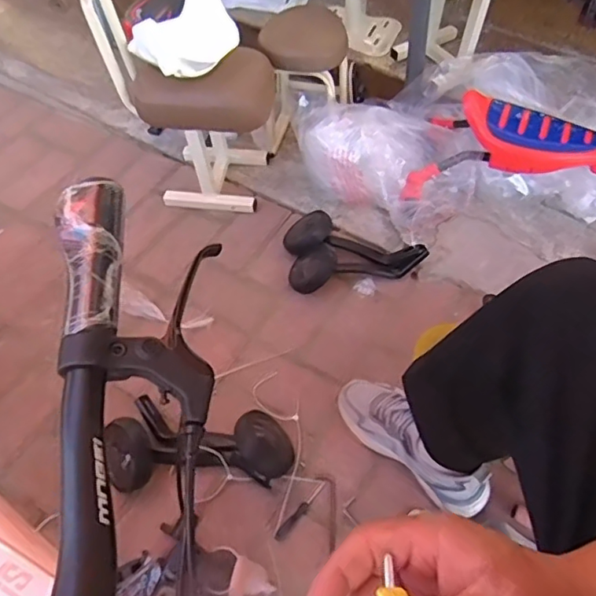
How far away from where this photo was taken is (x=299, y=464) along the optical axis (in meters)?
0.924

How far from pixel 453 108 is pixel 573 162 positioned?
0.923 ft

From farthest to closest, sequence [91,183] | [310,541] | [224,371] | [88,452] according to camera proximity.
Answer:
1. [224,371]
2. [310,541]
3. [91,183]
4. [88,452]

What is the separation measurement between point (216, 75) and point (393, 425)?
2.168 ft

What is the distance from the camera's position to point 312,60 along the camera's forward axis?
1.069m

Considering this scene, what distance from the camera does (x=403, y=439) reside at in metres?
0.853

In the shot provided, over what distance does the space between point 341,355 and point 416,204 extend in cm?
33.4

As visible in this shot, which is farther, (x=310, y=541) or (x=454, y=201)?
(x=454, y=201)

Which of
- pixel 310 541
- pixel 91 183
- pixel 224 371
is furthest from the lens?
pixel 224 371

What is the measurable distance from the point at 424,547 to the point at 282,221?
939 millimetres

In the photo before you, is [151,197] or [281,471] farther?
[151,197]

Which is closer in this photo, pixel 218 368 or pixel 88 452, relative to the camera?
pixel 88 452

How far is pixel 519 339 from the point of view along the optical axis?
0.539m

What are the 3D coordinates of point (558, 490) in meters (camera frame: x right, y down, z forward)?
(0.246, 0.180, 0.521)

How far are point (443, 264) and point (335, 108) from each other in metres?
0.391

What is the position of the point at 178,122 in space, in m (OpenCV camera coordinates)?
(-0.219, -0.324, 1.020)

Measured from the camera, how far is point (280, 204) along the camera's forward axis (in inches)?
47.66

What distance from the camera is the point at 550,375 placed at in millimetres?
525

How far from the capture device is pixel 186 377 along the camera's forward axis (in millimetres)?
348

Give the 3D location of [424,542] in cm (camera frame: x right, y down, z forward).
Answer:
(6.6, 12.4, 29.1)

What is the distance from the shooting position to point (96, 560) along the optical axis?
30.2 cm

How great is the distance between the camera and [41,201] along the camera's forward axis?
4.013 ft

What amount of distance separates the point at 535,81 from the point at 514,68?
0.060 metres
